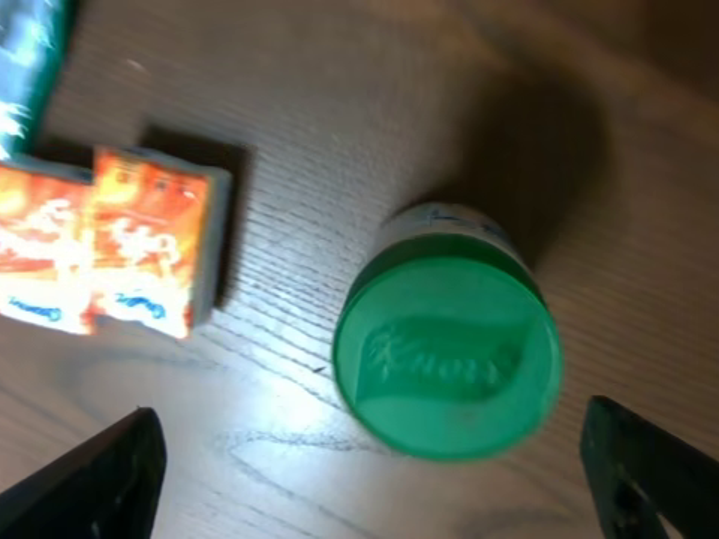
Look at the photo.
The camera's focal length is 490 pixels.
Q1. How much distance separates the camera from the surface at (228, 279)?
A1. The camera is 23.4 cm from the surface at (228, 279).

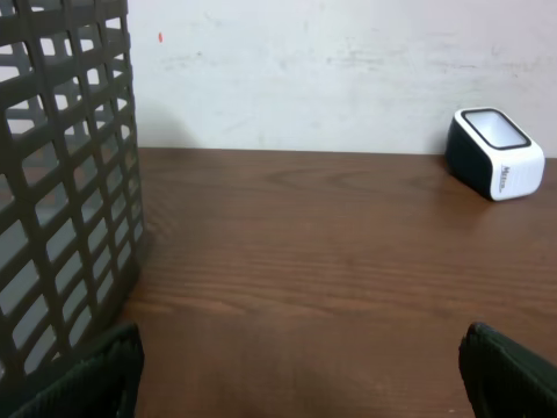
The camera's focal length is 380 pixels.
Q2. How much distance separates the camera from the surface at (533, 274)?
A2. The camera is 36.1 cm from the surface at (533, 274).

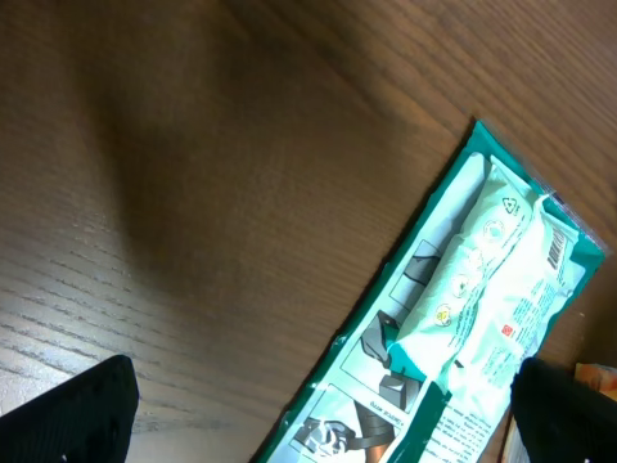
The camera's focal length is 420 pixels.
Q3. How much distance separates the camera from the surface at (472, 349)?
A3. The camera is 21.9 cm from the surface at (472, 349).

